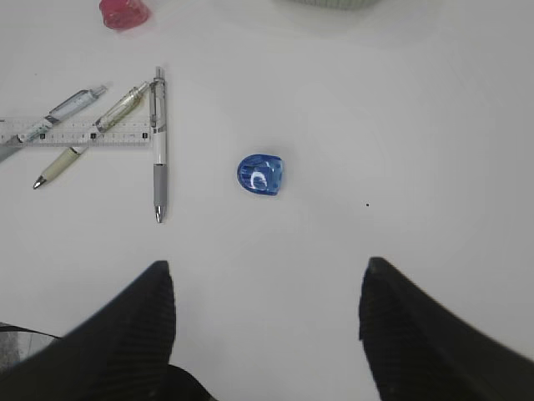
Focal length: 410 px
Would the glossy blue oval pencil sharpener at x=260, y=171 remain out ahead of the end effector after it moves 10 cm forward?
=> Yes
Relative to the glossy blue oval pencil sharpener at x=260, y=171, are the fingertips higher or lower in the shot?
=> Lower
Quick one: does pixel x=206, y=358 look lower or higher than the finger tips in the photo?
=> Lower
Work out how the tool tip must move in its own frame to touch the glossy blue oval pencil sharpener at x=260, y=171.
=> 0.1 cm right, 7.0 cm down and 24.3 cm forward
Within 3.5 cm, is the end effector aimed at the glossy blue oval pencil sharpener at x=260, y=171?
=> No
